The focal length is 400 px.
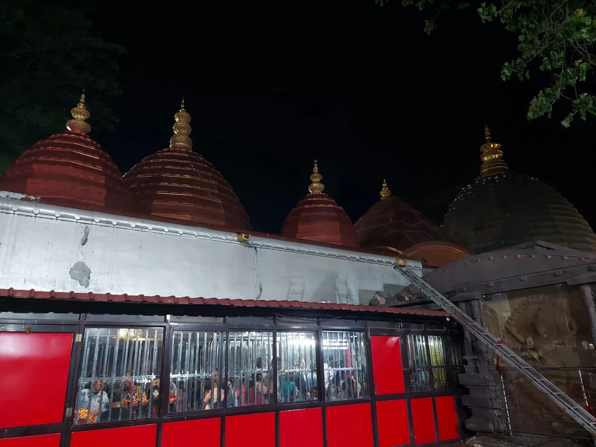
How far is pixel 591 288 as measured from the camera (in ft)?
25.4

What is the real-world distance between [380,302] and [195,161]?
7750 millimetres

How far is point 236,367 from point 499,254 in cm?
650

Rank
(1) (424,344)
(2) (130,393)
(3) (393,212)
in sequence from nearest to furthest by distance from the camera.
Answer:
(2) (130,393), (1) (424,344), (3) (393,212)

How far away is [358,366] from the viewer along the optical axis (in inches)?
315

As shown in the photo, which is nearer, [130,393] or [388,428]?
[130,393]

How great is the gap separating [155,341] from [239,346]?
142 centimetres

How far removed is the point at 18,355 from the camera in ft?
17.8

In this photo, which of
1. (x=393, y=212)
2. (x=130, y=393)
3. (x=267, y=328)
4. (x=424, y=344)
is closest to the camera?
(x=130, y=393)

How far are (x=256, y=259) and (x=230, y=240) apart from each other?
87 cm

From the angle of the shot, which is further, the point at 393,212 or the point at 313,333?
the point at 393,212

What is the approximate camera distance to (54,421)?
5.42 meters

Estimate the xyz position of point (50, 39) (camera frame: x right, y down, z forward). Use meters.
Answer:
(-7.55, -5.60, 12.07)

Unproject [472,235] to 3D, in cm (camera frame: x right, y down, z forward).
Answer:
(968, 68, 2203)

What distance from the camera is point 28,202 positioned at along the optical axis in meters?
7.90

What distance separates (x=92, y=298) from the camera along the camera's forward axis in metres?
5.50

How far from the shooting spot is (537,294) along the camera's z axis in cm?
949

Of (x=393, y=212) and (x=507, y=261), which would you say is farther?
(x=393, y=212)

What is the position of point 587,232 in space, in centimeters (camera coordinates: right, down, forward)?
(1585, 50, 2166)

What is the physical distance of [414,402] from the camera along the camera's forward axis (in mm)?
8359

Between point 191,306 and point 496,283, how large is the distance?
673 centimetres

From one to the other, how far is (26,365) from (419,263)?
436 inches

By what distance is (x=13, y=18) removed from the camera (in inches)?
436
